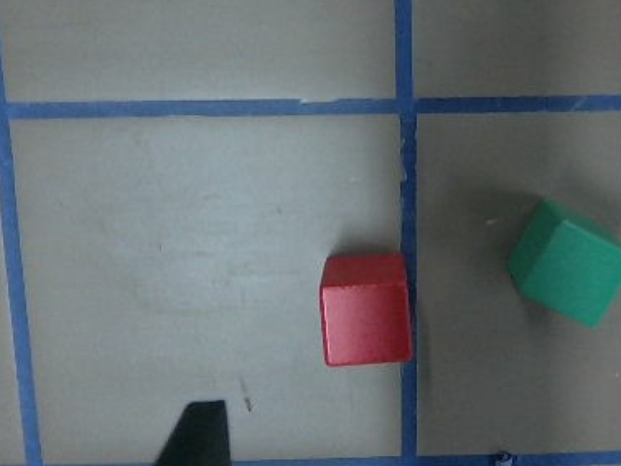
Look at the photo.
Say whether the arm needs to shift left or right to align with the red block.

left

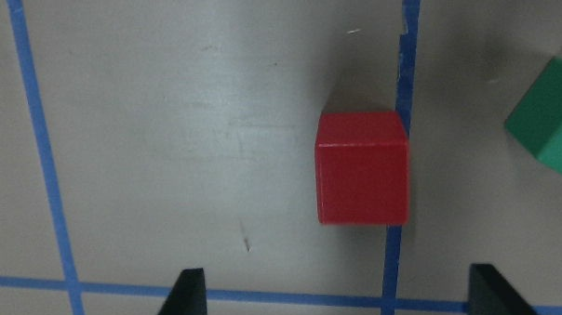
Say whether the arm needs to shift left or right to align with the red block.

right

